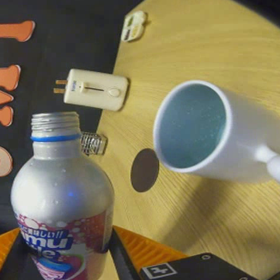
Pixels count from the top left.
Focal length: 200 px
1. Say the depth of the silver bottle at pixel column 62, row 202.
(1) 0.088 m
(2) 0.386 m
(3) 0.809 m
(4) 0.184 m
1
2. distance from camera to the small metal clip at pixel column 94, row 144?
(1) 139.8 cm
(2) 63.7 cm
2
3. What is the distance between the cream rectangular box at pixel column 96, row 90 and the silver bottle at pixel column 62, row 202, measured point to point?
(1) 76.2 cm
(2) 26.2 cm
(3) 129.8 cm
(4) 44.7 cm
4
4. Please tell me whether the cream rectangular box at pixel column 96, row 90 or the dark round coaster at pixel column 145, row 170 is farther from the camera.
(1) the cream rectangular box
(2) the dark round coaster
1
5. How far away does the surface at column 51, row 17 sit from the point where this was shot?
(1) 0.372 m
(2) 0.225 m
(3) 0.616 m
3
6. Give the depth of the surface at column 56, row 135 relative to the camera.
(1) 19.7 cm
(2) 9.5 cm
2
